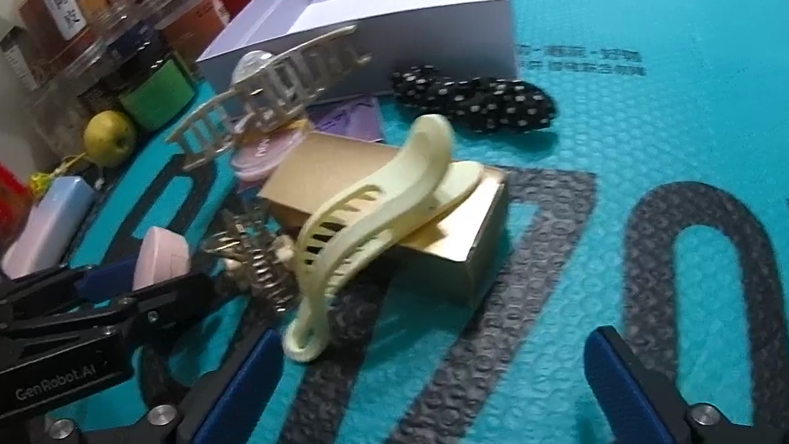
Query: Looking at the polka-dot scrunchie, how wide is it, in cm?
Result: 2.7 cm
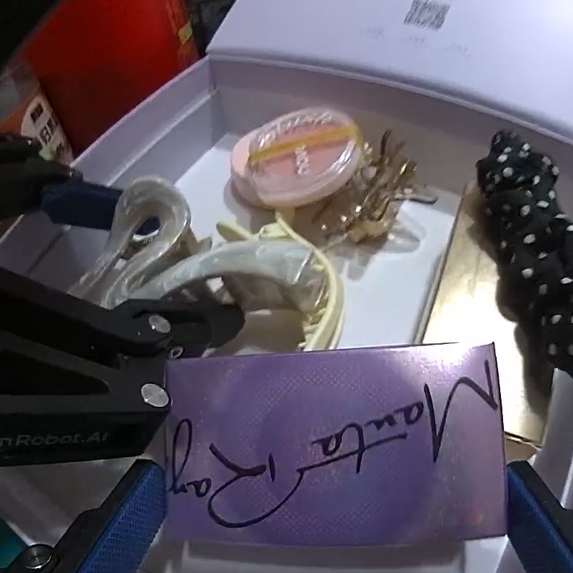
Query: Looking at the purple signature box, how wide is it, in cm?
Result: 4.8 cm
